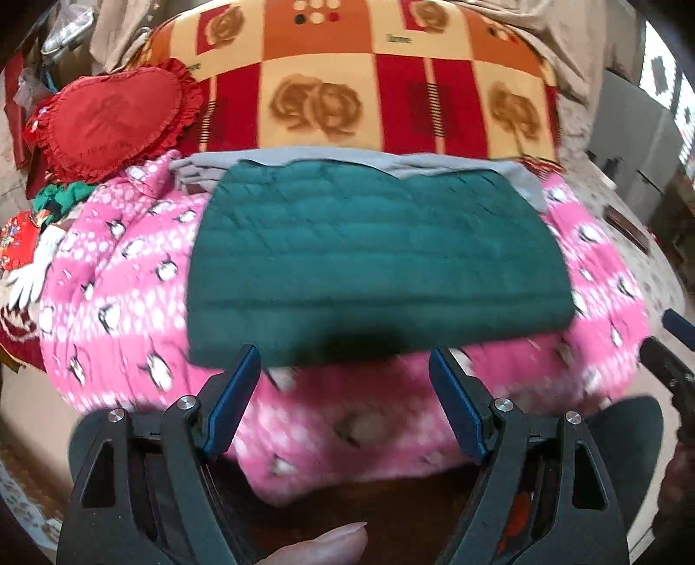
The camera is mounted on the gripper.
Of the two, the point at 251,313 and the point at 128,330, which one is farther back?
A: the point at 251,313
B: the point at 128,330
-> B: the point at 128,330
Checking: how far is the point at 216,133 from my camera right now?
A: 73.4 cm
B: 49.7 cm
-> B: 49.7 cm
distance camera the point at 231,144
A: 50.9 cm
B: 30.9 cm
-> A: 50.9 cm
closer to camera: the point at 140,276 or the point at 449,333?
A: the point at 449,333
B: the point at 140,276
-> A: the point at 449,333
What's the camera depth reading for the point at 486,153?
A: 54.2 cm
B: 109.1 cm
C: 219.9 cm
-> A: 54.2 cm
